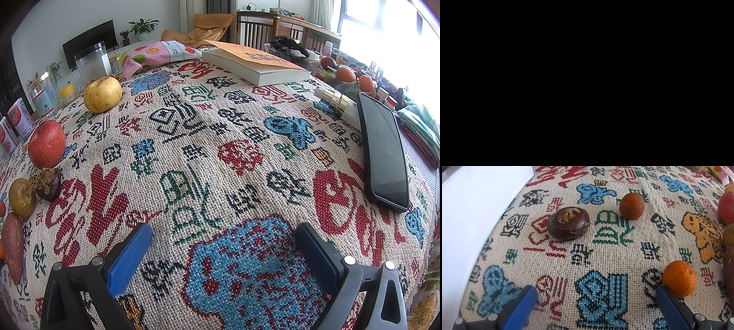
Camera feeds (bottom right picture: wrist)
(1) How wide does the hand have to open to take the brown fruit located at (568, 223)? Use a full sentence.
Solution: Width-wise, the brown fruit located at (568, 223) comes in at 4.4 cm.
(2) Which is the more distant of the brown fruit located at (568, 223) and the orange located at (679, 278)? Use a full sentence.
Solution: Of the pair the brown fruit located at (568, 223) and the orange located at (679, 278), the one farther out is the brown fruit.
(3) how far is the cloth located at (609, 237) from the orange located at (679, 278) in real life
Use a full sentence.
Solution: The segment joining the orange located at (679, 278) and the cloth located at (609, 237) has a length of 8.1 cm.
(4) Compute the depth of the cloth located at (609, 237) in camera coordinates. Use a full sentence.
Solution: In camera coordinates, the cloth located at (609, 237) has a depth of 14.7 cm.
